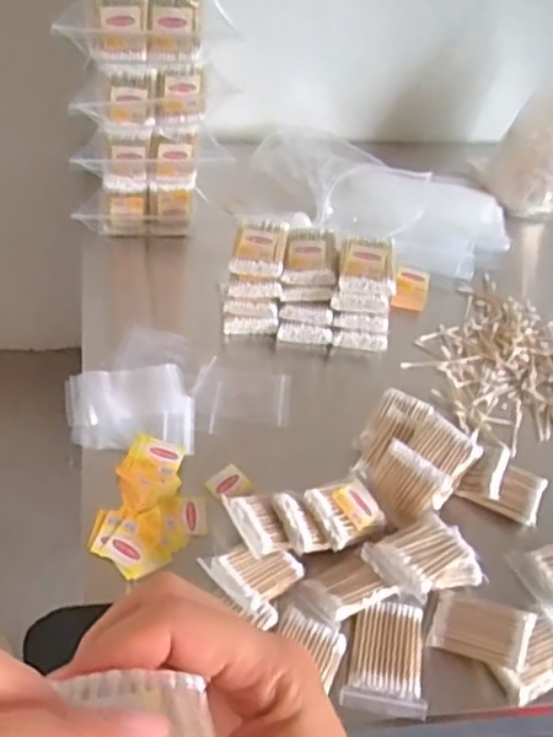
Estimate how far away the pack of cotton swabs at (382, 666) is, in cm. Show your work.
Edge pixels: (395, 597), (395, 718)
Physical size ≈ 10.0 cm
Size in pixels = 718 - 597 = 121 px
Focal length ≈ 740 px
Distance from the camera = focal length * physical size / size in pixels = 740 * 10.0 / 121 = 61.2 cm
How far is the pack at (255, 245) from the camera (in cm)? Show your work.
Edge pixels: (263, 218), (253, 277)
Physical size ≈ 6.6 cm
Size in pixels = sqrt((263 - 253)^2 + (277 - 218)^2) = 60 px
Distance from the camera = focal length * physical size / size in pixels = 740 * 6.6 / 60 = 81.4 cm
